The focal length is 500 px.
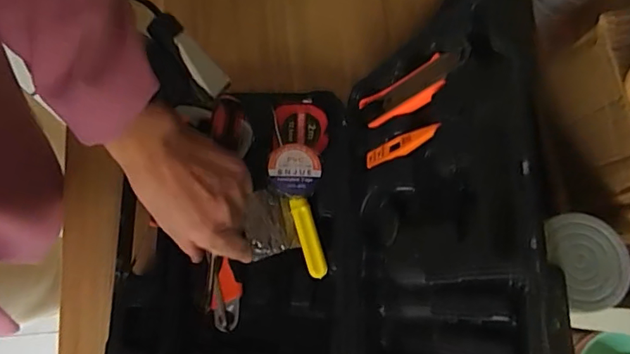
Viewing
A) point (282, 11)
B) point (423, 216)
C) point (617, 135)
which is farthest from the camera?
point (282, 11)

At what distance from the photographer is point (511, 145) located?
0.987 feet

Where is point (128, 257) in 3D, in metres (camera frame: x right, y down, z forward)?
(-0.176, 0.076, 0.465)

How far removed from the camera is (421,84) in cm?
40.4

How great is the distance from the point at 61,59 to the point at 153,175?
0.102 m

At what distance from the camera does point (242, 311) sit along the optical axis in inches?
18.20

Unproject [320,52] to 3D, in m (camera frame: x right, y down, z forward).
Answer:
(0.005, -0.140, 0.558)

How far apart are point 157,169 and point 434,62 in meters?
0.229

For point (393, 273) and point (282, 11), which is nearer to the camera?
point (393, 273)

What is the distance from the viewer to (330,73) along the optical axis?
0.547 m

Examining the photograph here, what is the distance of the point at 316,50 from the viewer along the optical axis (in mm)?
559

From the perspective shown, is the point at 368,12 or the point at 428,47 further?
the point at 368,12

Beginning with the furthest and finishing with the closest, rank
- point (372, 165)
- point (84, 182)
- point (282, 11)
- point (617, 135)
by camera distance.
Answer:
point (282, 11) > point (84, 182) > point (372, 165) > point (617, 135)

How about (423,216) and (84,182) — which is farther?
(84,182)

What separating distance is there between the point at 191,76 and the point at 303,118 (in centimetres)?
15.9

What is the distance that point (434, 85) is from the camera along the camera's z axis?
0.389 meters

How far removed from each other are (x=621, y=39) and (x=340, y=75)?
0.280 metres

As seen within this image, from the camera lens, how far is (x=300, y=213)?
1.558 ft

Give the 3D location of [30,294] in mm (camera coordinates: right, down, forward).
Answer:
(-403, 167, 694)

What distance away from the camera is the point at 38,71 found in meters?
0.337

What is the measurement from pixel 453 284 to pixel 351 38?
31.7 centimetres

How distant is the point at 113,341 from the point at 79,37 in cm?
27.1

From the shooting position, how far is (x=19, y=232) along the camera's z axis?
472mm
